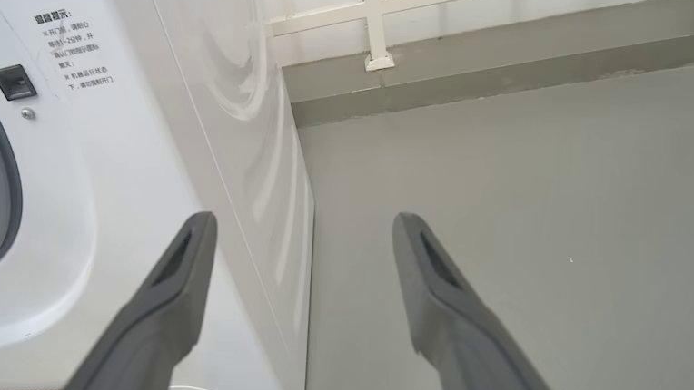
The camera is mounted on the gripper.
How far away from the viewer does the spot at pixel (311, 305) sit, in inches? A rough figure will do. Depth: 27in.
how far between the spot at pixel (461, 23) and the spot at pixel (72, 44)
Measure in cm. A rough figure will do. Estimated: 121cm.
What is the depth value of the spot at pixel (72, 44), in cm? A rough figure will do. 24cm or so.
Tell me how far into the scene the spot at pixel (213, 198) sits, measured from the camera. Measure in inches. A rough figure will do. Depth: 13in.
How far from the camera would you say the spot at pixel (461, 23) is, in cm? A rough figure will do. 128cm or so.
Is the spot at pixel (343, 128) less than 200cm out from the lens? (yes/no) Yes.
